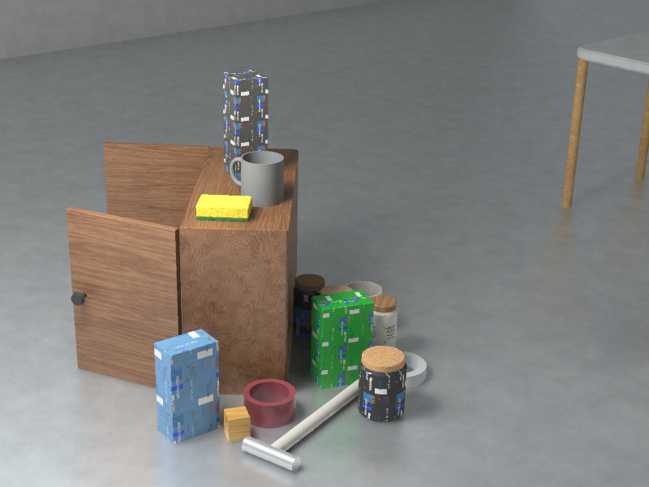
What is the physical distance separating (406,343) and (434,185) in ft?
3.369

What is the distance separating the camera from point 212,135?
144.80 inches

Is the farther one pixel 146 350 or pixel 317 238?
pixel 317 238

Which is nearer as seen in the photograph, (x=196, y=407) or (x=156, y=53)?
(x=196, y=407)

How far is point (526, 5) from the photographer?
19.910ft

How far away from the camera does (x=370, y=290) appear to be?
7.768ft

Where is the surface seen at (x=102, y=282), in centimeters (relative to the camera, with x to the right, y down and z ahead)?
(-42.7, 7.4, 209.1)

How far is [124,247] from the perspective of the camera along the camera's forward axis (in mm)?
2040

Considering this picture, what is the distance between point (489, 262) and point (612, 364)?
0.551 meters

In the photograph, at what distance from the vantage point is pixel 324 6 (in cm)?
578.1

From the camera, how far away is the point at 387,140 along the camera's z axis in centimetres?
367.3

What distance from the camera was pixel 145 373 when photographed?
2.129 m

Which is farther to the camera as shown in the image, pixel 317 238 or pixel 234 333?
pixel 317 238

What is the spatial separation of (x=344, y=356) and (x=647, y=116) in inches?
62.88

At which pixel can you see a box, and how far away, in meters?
(244, 115), 2.191 meters

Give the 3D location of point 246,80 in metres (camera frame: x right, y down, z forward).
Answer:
(-0.156, -0.324, 2.165)

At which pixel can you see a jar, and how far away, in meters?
(384, 321), 2.221 meters

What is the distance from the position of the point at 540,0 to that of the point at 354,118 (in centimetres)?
273.2

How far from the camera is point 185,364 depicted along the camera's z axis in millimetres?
1911
